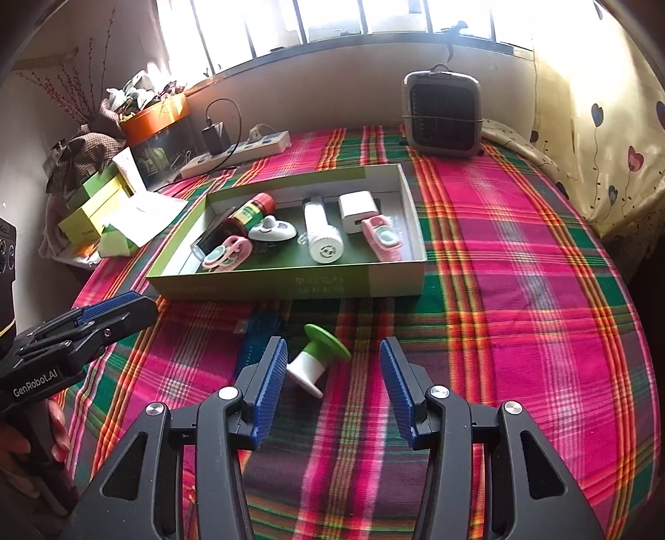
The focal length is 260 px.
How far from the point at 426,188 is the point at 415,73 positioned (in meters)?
0.18

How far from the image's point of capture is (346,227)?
9.08 inches

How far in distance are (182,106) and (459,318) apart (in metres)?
0.80

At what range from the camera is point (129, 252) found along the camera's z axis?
29.9cm

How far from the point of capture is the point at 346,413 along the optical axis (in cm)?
13.1

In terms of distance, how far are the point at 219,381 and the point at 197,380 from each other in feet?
0.07

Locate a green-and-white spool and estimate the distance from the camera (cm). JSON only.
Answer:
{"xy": [318, 360], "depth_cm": 13.6}

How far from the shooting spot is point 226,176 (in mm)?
431

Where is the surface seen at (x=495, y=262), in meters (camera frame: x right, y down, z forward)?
(0.137, -0.007, 0.184)

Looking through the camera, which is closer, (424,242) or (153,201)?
(424,242)

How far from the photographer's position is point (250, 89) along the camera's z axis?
51.2 centimetres

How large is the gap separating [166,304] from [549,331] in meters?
0.34

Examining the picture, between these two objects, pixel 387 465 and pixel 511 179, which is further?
pixel 511 179

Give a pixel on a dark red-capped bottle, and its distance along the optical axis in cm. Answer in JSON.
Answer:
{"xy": [249, 214], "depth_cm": 24.4}

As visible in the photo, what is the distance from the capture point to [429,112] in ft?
0.97

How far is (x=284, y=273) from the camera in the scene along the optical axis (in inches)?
6.75

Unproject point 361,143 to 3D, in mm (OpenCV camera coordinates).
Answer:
(51, -227, 418)

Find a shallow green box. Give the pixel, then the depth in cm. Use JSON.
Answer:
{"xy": [287, 282], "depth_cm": 17.9}

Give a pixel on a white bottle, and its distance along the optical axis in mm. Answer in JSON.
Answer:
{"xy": [320, 232], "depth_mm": 202}

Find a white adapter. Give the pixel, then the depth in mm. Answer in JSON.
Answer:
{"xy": [356, 209], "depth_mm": 225}

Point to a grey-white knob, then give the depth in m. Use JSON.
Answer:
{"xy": [270, 224], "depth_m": 0.229}

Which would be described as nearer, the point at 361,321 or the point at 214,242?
the point at 361,321

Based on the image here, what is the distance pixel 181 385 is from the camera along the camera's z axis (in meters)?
0.16
